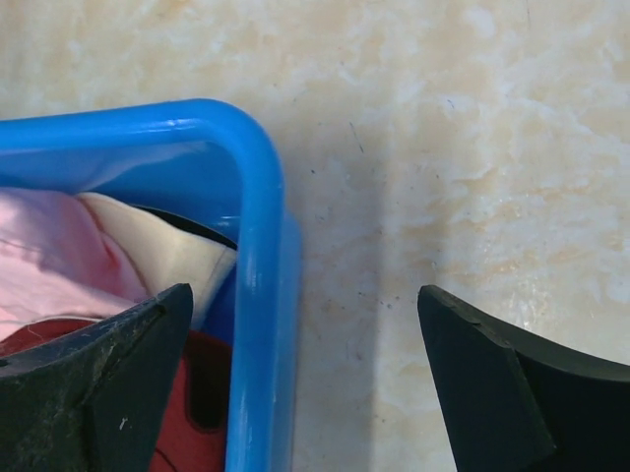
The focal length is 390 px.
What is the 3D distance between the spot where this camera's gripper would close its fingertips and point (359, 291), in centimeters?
12.2

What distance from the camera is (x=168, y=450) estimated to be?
164 mm

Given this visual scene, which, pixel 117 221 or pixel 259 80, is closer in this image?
pixel 117 221

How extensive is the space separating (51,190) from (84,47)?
0.182 m

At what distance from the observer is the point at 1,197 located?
0.230 meters

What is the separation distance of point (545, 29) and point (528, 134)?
67mm

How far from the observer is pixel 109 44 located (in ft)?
1.122

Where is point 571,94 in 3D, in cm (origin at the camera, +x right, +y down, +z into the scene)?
(15.8, -8.9, 23.4)

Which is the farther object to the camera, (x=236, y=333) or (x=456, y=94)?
(x=456, y=94)

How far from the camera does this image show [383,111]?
0.878ft

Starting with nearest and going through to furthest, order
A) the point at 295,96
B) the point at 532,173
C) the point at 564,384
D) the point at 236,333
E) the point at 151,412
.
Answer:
the point at 564,384 → the point at 151,412 → the point at 236,333 → the point at 532,173 → the point at 295,96

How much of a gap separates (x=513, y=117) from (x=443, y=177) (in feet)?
0.185

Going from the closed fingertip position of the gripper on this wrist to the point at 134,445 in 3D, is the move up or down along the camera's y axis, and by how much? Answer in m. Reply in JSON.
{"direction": "down", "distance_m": 0.035}

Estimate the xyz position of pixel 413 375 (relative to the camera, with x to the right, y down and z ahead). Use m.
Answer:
(0.065, 0.089, 0.251)

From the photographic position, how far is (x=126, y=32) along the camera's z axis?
33.7 centimetres

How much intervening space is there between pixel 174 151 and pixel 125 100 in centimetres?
19.6

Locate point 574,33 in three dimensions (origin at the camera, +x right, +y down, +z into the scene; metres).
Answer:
(0.161, -0.127, 0.236)

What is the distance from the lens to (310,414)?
0.269 metres

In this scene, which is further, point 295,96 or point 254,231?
point 295,96

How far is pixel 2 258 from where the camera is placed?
0.207 m

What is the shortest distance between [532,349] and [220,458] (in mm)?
134

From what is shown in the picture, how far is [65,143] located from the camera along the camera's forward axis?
186mm

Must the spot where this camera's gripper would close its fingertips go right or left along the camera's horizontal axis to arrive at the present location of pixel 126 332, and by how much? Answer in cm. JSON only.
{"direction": "left", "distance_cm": 4.4}

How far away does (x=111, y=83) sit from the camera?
0.339 metres

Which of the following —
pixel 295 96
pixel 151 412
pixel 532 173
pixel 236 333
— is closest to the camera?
pixel 151 412

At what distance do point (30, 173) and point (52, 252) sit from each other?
50 millimetres

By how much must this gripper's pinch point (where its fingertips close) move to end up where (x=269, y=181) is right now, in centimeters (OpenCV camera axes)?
(-1.4, -4.3, 0.4)
